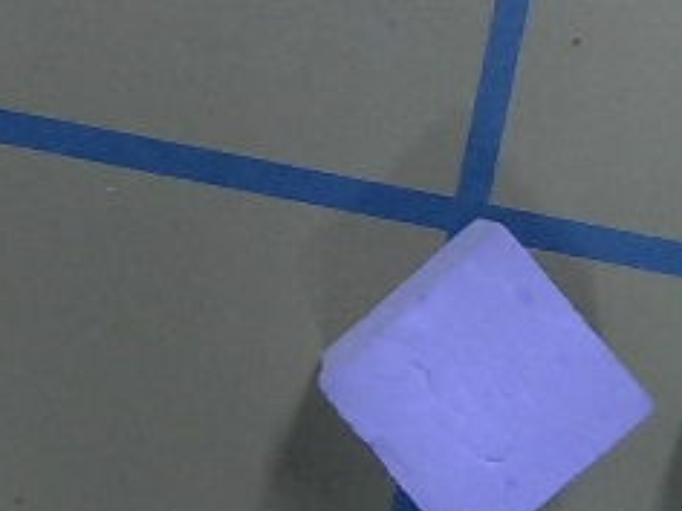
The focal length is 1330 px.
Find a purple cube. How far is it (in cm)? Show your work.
Location: (475, 379)
Edge pixels: (389, 464), (574, 307)
Apparent span = √((574 − 389)² + (464 − 307)²) = 243 px
True span ≈ 5.9 cm
Distance from the camera = focal length × true span / apparent span = 1330 × 5.9 / 243 = 32.3 cm
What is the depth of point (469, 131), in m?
0.391
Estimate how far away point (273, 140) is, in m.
0.391
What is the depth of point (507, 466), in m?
0.326
